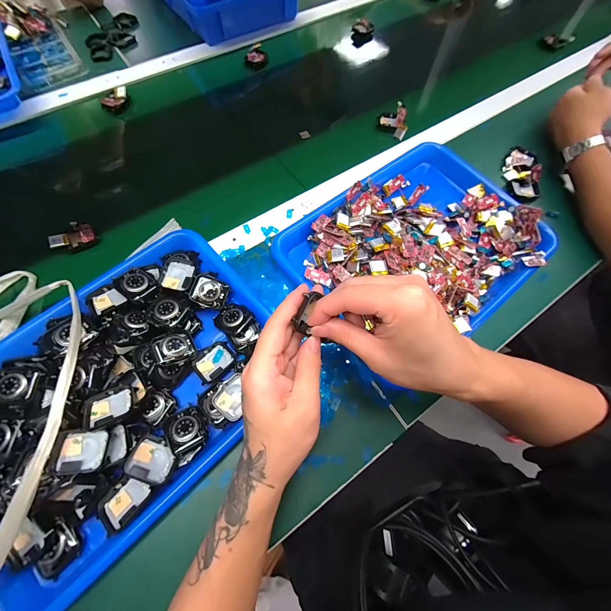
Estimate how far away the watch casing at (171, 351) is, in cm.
29.4
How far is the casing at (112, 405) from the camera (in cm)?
26.6
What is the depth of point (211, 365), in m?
0.30
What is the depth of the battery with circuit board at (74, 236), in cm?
37.1
